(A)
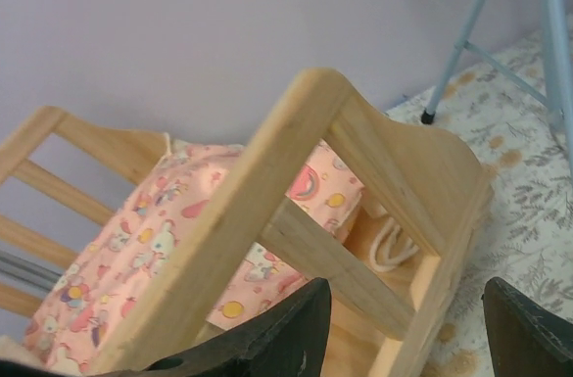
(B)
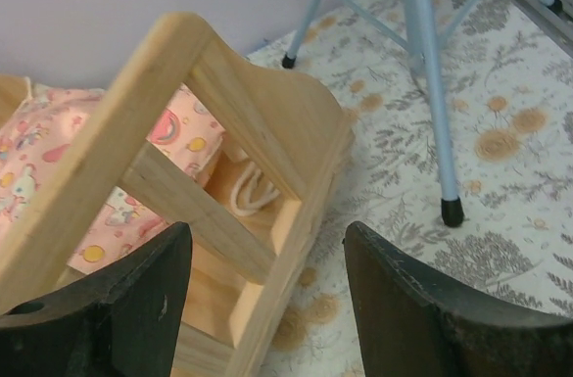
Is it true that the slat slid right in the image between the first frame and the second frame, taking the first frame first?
no
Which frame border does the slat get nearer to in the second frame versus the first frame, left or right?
left
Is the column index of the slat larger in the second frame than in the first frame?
no
